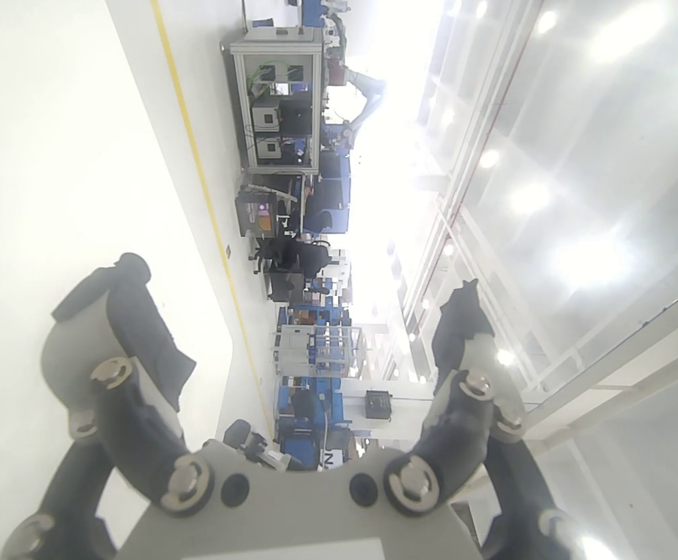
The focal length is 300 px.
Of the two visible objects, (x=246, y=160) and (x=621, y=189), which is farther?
(x=621, y=189)

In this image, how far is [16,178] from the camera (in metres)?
0.23

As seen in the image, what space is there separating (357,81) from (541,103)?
12.113 feet

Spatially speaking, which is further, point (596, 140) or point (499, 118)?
point (499, 118)

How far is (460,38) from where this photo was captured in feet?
20.39

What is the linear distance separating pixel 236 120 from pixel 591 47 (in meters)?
4.93

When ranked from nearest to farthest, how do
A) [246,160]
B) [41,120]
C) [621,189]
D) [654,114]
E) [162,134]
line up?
[41,120] < [162,134] < [246,160] < [654,114] < [621,189]

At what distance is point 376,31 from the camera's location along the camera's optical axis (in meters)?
6.06

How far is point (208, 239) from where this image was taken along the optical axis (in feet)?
7.93

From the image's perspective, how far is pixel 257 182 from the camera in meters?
3.47

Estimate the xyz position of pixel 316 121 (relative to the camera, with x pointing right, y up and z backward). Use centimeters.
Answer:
(-27.3, 172.1, -320.6)

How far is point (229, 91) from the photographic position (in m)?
2.82

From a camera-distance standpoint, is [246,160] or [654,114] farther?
[654,114]

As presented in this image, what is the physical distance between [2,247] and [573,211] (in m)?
6.03

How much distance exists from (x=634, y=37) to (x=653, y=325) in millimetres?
3482

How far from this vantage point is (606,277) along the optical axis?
457.2 centimetres

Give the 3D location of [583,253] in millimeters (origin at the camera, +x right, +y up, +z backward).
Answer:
(3505, 387, -4807)

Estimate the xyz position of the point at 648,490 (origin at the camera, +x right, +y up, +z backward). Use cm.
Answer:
(376.8, -259.6, -419.2)

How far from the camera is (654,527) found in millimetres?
4023

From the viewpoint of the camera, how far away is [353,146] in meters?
3.75

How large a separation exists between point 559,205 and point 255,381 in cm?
545.1

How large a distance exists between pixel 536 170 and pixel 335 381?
546.3 centimetres

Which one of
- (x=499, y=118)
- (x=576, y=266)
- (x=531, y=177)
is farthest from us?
(x=499, y=118)
